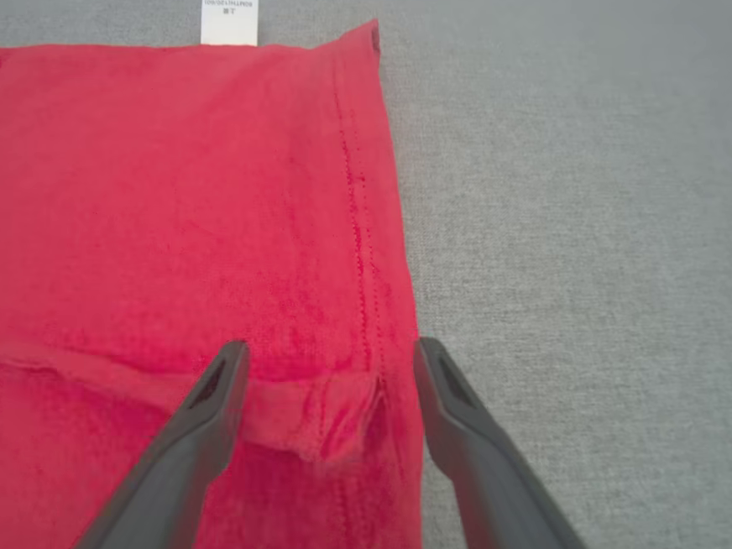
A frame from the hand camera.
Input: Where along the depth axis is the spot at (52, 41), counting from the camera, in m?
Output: 0.194
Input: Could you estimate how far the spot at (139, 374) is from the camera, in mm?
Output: 115
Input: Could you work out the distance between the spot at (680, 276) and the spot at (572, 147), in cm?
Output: 6.4
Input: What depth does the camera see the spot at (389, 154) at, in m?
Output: 0.158
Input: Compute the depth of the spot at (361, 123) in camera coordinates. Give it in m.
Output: 0.162
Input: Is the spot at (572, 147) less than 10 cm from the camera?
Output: No.
